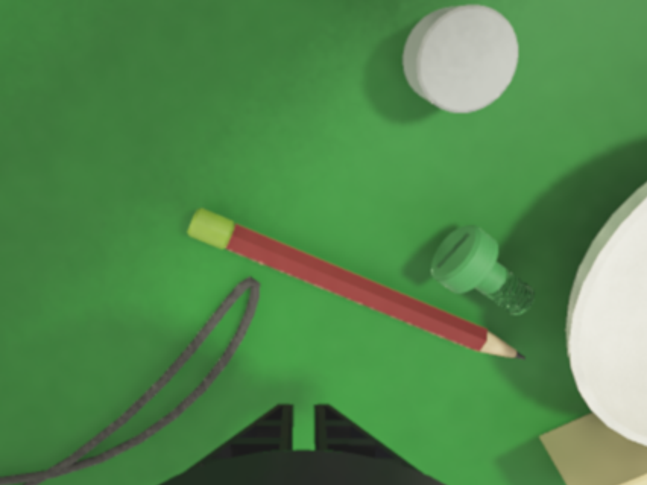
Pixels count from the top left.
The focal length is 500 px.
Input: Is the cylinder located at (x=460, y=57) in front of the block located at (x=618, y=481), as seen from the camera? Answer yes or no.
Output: Yes
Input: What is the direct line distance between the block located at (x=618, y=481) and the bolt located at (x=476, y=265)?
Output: About 106 millimetres
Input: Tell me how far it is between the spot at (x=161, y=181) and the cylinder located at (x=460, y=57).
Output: About 102 millimetres
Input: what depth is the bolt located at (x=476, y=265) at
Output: About 163 millimetres
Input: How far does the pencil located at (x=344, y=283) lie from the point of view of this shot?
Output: About 178 millimetres
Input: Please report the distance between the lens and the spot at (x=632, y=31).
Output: About 159 millimetres
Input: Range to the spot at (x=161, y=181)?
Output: About 171 millimetres
